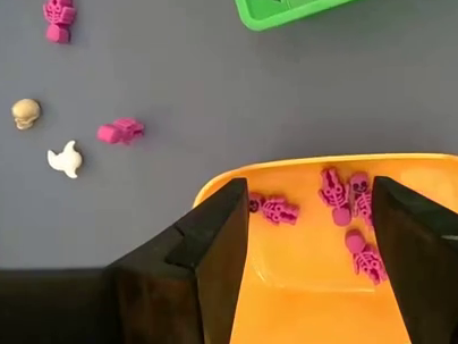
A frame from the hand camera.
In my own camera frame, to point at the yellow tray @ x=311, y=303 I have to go down.
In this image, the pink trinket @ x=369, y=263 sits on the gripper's right.
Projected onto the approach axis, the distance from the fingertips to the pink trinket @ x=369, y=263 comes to 3.2 inches.
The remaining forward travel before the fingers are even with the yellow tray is 3.2 inches.
